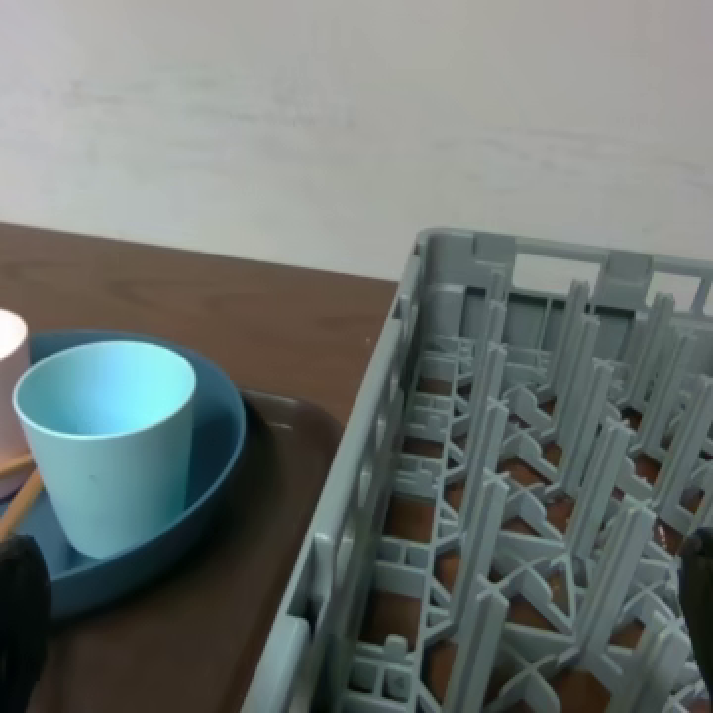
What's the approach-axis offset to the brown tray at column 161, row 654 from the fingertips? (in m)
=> Around 0.119 m forward.
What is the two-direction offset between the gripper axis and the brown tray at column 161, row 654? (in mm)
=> It's 80 mm to the left and 154 mm down in the gripper's frame.
